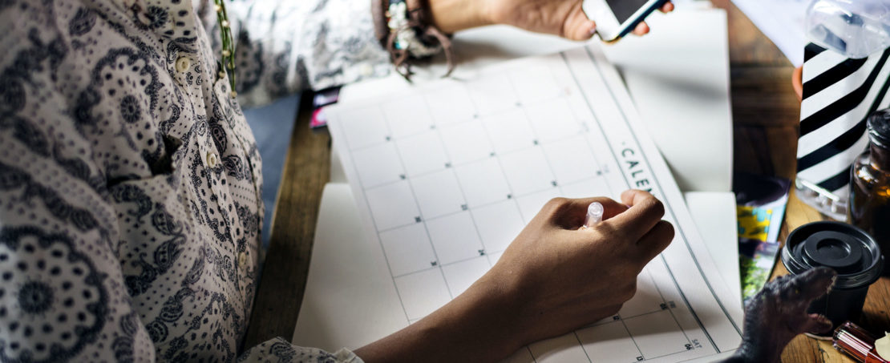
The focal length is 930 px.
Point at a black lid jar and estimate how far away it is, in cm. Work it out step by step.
Position in the image: (839, 258)
Edge pixels: (807, 224), (862, 312)
Span in pixels = √((862 − 807)² + (312 − 224)²) = 104 px
True span ≈ 7.8 cm
Depth = focal length × true span / span in pixels = 930 × 7.8 / 104 = 69.8 cm
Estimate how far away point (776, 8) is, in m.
1.026
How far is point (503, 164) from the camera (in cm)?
91.1
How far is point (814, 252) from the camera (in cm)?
70.8
